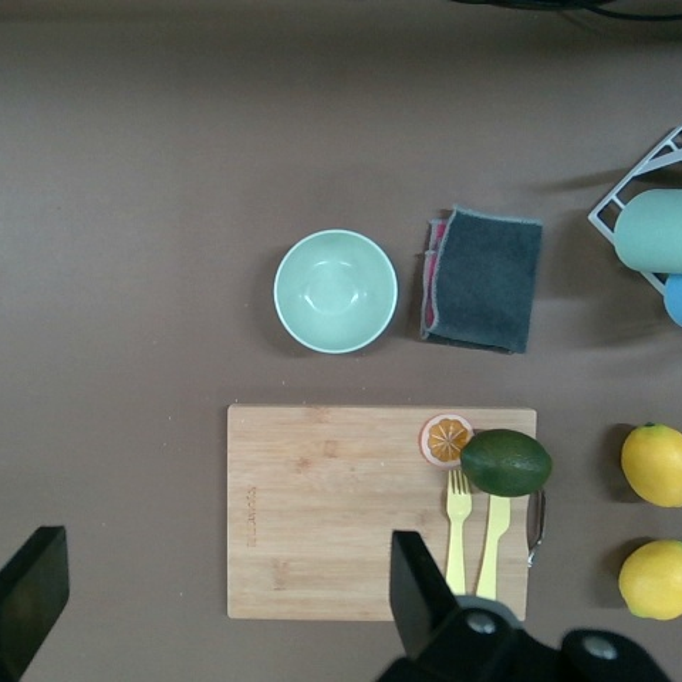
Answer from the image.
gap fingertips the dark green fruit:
43 centimeters
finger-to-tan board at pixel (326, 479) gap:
44 centimeters
